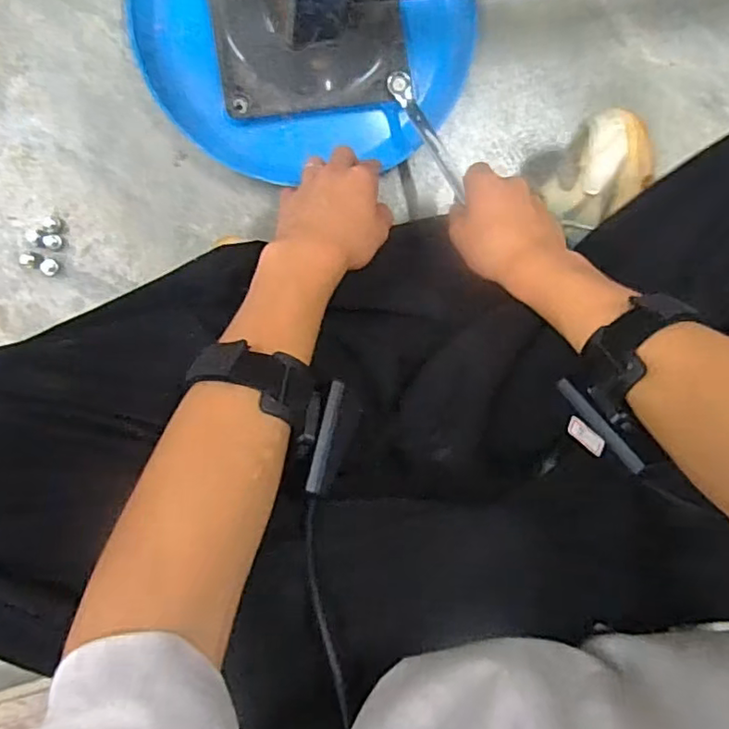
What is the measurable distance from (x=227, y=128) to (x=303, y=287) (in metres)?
0.231

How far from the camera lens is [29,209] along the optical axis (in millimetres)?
485

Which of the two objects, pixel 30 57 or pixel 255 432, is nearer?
pixel 255 432

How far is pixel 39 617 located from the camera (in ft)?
0.988

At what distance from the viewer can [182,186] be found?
50.3 cm

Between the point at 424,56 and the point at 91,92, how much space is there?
0.301m

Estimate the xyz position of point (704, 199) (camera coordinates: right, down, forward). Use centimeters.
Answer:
(21.0, -10.6, 36.4)

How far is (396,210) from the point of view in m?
0.526

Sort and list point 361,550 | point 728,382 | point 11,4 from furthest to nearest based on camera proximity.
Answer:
point 11,4, point 361,550, point 728,382

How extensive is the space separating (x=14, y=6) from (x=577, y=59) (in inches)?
20.11

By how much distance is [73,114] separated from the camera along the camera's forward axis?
0.487 meters

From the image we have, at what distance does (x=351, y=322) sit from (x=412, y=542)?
0.148 meters

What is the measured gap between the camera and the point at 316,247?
14.33 inches

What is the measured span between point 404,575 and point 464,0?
0.471 meters

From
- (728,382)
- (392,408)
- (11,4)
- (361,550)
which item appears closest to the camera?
(728,382)

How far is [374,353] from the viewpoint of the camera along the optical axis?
16.05 inches

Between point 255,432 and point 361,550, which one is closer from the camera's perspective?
point 255,432

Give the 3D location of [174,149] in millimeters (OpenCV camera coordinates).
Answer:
(-171, -195, 498)

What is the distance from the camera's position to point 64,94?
19.05 inches

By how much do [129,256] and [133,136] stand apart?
10.7cm

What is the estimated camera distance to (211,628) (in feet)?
0.868

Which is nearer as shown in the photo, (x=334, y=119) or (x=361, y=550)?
(x=361, y=550)

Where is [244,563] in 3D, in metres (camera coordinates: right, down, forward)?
(-0.059, 0.093, 0.287)
